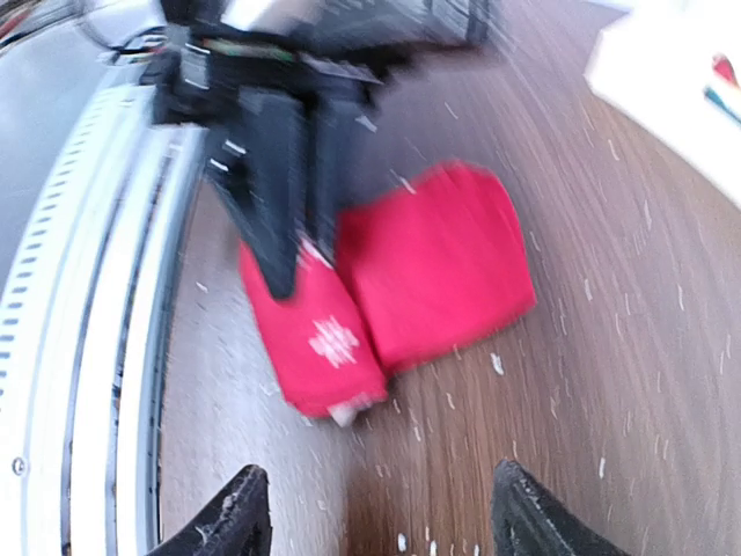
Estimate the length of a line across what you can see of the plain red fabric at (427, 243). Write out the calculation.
True size ≈ 8.0 cm
Edges: (403, 190), (473, 340)
Size in the image = √((473 − 403)² + (340 − 190)²) = 166 px
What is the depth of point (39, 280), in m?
0.185
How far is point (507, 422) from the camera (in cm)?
15.8
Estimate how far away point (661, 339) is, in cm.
17.5
